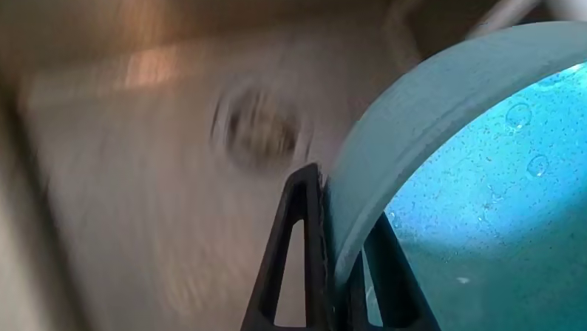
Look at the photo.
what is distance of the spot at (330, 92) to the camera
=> In camera coordinates, the spot at (330, 92) has a depth of 574 millimeters.
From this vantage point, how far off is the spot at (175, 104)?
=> Seen from the camera, the spot at (175, 104) lies at a depth of 495 millimeters.
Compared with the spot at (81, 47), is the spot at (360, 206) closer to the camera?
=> Yes.
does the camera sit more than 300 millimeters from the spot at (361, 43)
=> Yes.
